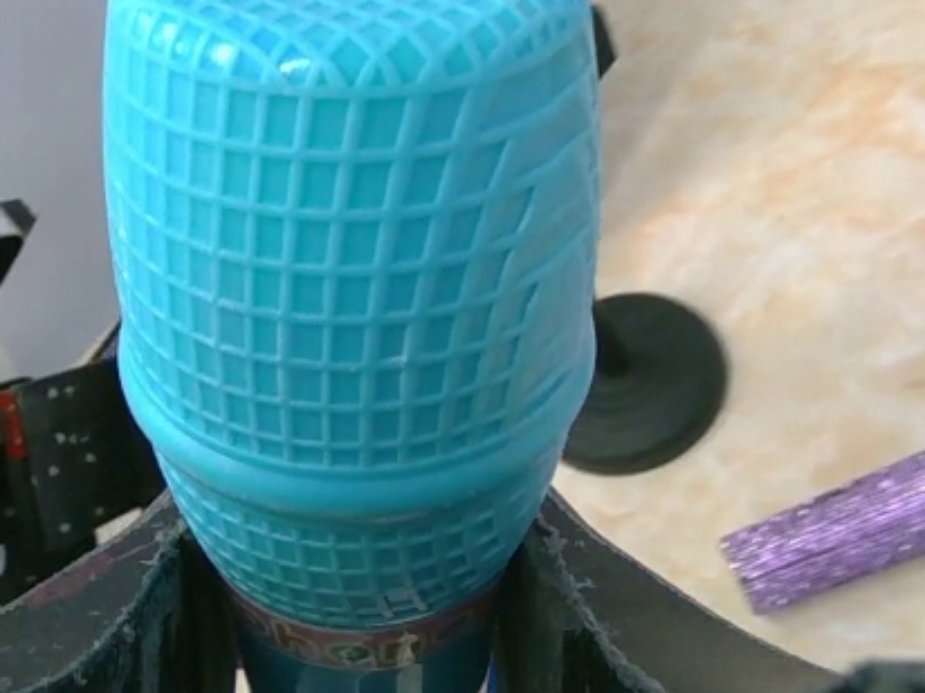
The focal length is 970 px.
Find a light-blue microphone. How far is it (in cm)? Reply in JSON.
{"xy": [353, 144], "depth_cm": 7.0}
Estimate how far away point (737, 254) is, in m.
0.549
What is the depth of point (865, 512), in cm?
39.9
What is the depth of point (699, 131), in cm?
61.7
